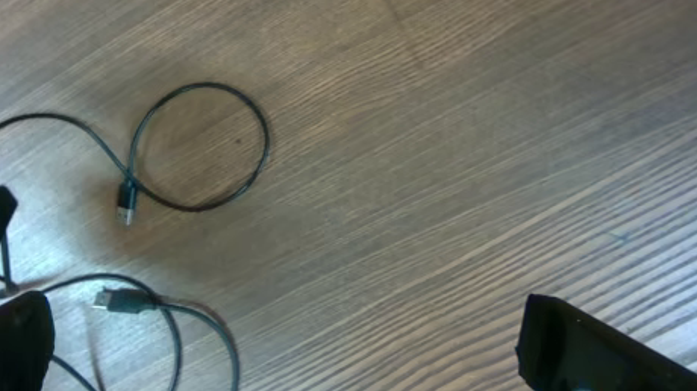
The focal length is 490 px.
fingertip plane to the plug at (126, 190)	0.250 metres.
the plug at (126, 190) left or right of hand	Left.
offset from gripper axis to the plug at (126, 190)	0.130 metres left; 0.119 metres down.
